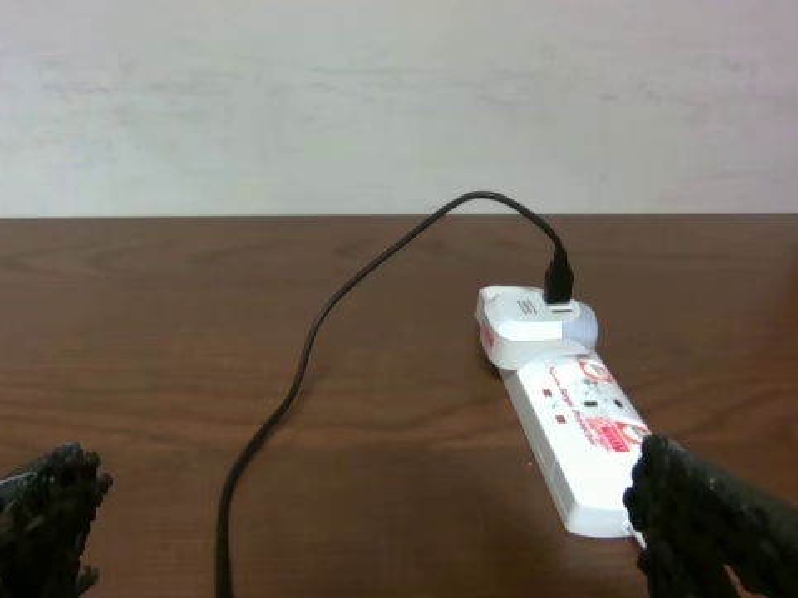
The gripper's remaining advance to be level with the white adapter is 17.3 cm.
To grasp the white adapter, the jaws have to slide right.
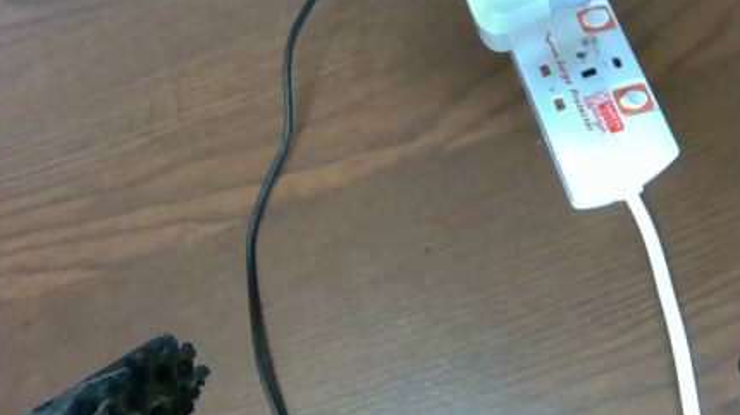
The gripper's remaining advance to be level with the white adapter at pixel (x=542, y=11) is 24.1 cm.
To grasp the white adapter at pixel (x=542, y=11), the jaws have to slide right.
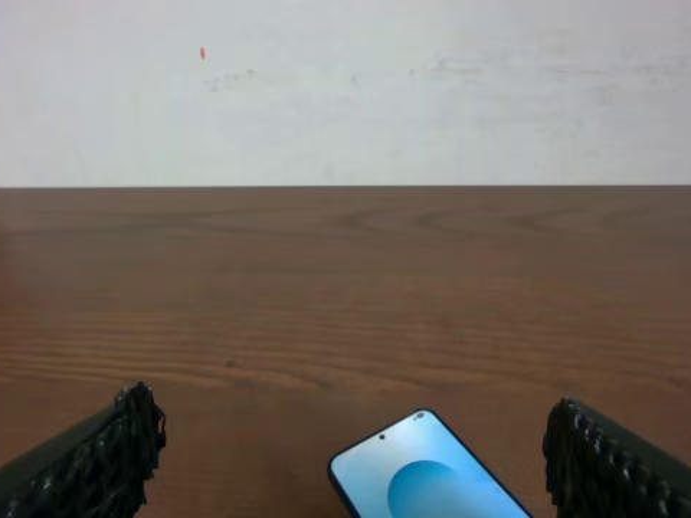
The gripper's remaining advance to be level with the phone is 10.5 cm.
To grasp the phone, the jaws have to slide right.
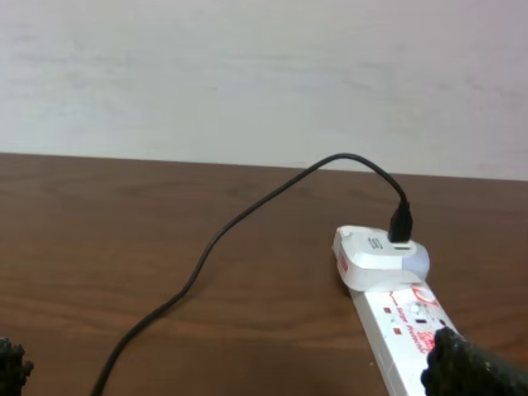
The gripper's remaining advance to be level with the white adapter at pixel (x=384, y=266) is 21.3 cm.
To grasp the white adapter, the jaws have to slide right.
